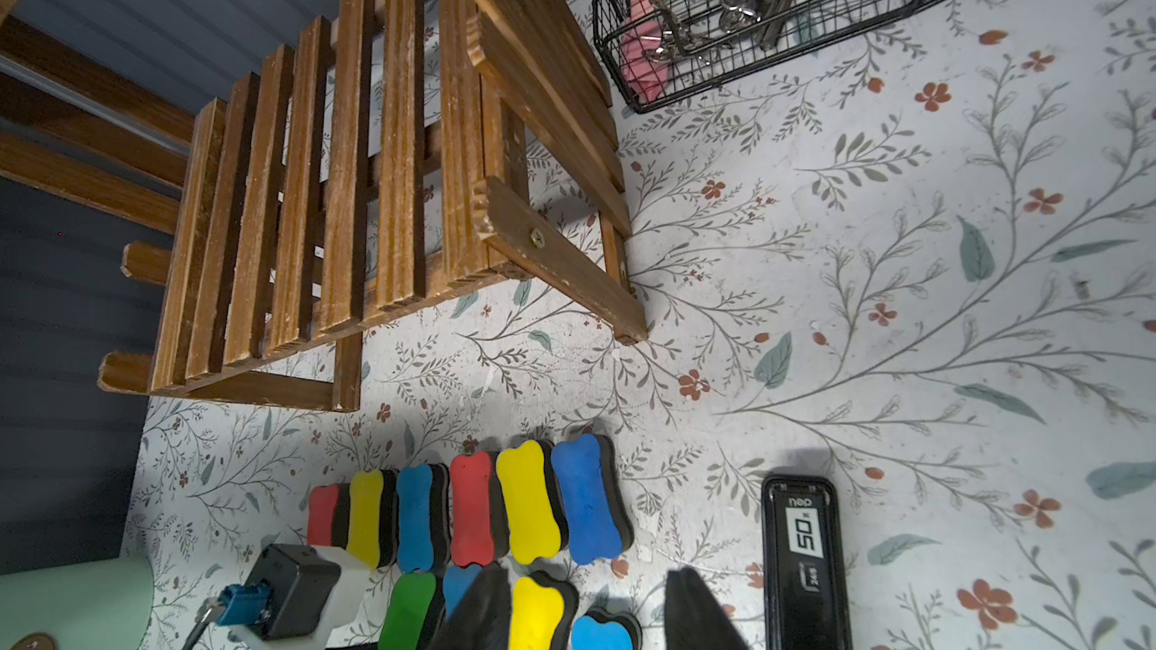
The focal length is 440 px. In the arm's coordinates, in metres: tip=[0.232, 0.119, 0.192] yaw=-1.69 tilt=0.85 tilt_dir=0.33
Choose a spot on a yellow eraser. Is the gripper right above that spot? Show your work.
Yellow eraser: pixel (529, 487)
Going straight down, the gripper lands at: (735, 520)
Offset right in the image ≈ -0.131 m
Offset up in the image ≈ 0.016 m
Image right, in the arm's axes = (cos(yaw), sin(yaw)) = (cos(-1.69), sin(-1.69)) = (-0.119, -0.993)
Image up, in the arm's axes = (-sin(yaw), cos(yaw)) = (0.993, -0.119)
Move = offset right × image right + offset up × image up = -0.131 × (-0.119, -0.993) + 0.016 × (0.993, -0.119) = (0.031, 0.128) m
New position = tip + move = (0.232, 0.119) + (0.031, 0.128) = (0.263, 0.247) m
Distance to move = √(0.031² + 0.128²) = 0.132 m
Lined up (within 0.02 m)? 0.132 ≥ 0.02, so no
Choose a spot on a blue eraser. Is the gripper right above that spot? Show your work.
Blue eraser: pixel (581, 460)
Going straight down, the gripper lands at: (735, 520)
Offset right in the image ≈ -0.090 m
Offset up in the image ≈ 0.031 m
Image right, in the arm's axes = (cos(yaw), sin(yaw)) = (cos(-1.69), sin(-1.69)) = (-0.119, -0.993)
Image up, in the arm's axes = (-sin(yaw), cos(yaw)) = (0.993, -0.119)
Move = offset right × image right + offset up × image up = -0.090 × (-0.119, -0.993) + 0.031 × (0.993, -0.119) = (0.041, 0.086) m
New position = tip + move = (0.232, 0.119) + (0.041, 0.086) = (0.273, 0.205) m
Distance to move = √(0.041² + 0.086²) = 0.095 m
Lined up (within 0.02 m)? 0.095 ≥ 0.02, so no
